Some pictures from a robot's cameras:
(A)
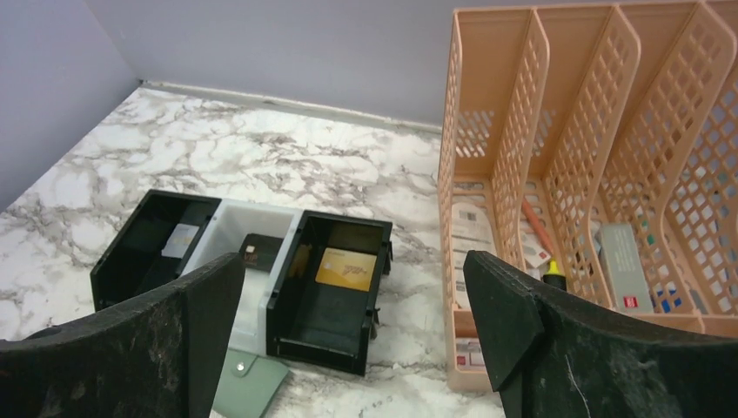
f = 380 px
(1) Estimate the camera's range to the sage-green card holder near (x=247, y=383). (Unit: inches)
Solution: It's roughly 17.2 inches from the lens.
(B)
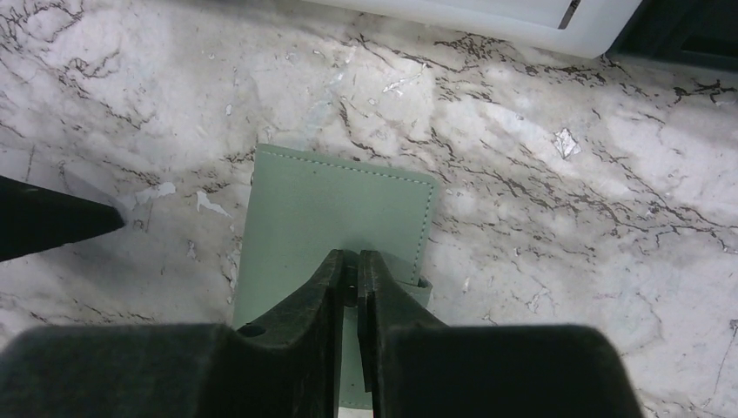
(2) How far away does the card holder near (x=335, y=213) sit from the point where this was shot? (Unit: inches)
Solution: About 6.0 inches.
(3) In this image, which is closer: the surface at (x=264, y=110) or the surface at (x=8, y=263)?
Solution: The surface at (x=264, y=110) is closer.
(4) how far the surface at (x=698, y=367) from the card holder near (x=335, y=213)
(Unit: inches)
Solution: 6.4 inches
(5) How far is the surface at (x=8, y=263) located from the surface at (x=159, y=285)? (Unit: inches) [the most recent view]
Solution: roughly 3.6 inches
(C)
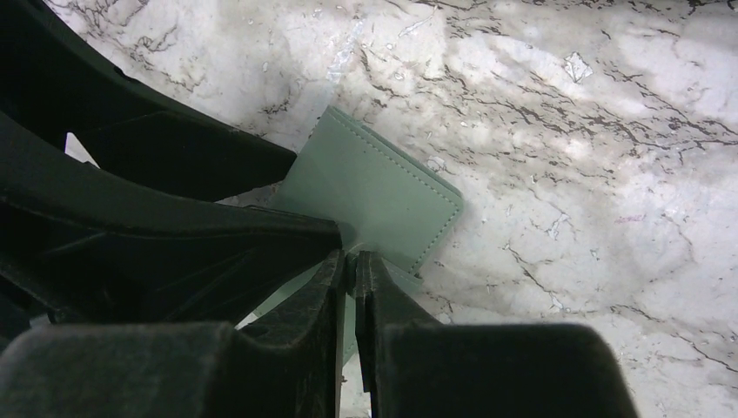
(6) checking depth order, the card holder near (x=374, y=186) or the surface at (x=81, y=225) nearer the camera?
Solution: The surface at (x=81, y=225), by the look of it.
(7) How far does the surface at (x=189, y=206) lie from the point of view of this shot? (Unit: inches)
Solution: The depth is 4.3 inches.
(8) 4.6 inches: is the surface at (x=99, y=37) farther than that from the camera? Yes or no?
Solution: yes
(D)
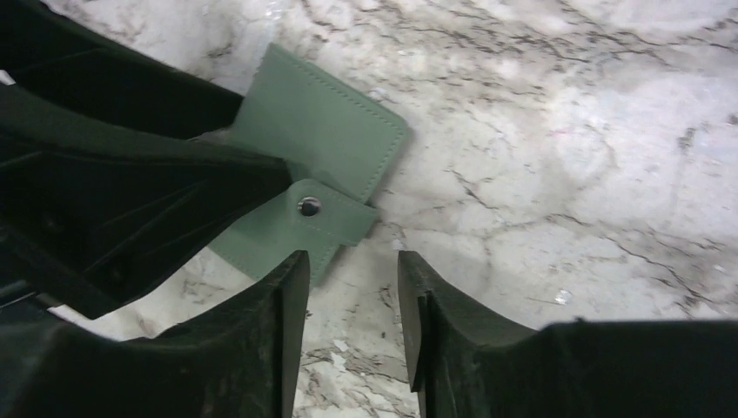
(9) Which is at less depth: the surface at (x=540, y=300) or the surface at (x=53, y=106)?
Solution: Looks like the surface at (x=53, y=106).
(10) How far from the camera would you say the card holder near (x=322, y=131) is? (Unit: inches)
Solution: About 6.8 inches.
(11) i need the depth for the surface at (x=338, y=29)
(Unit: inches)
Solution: I'd estimate 7.0 inches.
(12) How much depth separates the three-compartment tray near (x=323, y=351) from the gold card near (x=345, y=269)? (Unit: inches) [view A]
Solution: 3.9 inches, approximately.
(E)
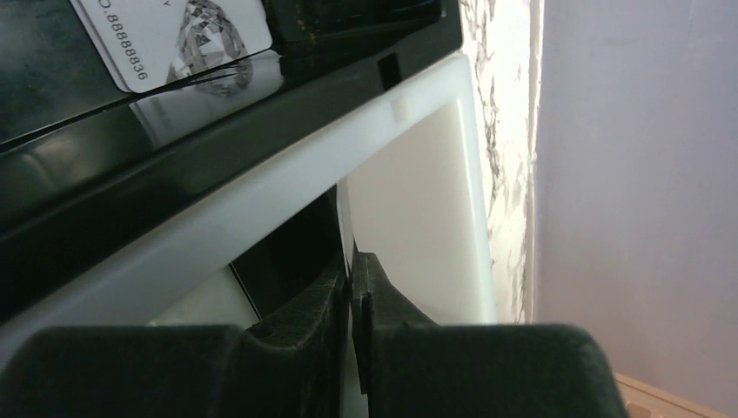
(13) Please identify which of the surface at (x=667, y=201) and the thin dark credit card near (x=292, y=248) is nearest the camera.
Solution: That would be the thin dark credit card near (x=292, y=248).
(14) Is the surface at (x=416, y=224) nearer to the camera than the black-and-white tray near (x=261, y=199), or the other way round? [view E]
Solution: I'd say the black-and-white tray near (x=261, y=199).
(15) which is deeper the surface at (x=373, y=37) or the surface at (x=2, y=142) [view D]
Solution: I'd go with the surface at (x=373, y=37).
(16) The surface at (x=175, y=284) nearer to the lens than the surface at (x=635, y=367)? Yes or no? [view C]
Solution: yes
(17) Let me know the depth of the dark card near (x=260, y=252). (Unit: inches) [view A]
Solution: That's 21.5 inches.
